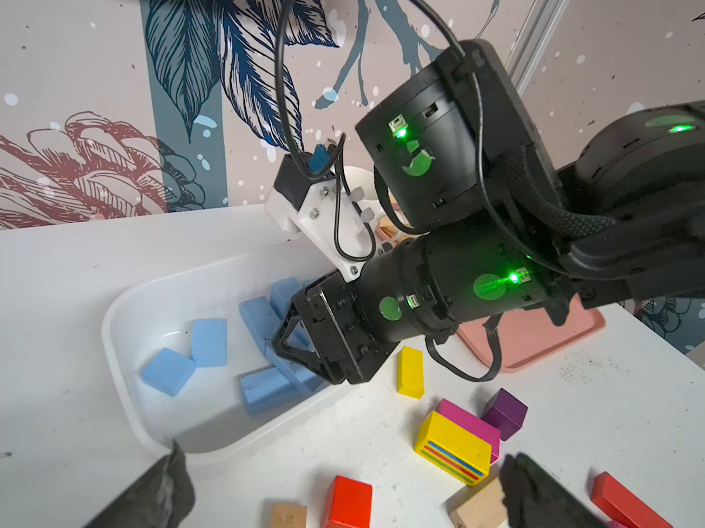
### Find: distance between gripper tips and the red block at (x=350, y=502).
17.5 cm

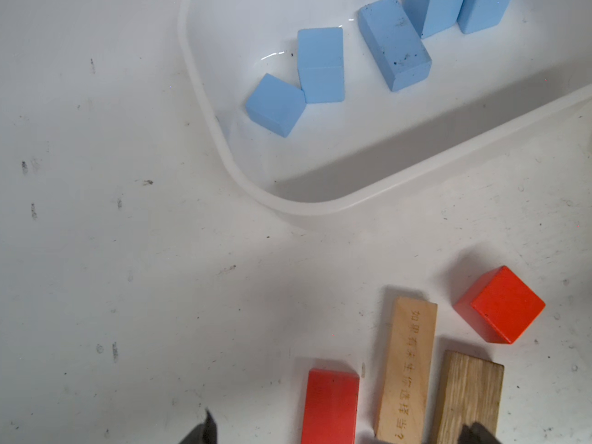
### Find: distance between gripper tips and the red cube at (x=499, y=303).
11.5 cm

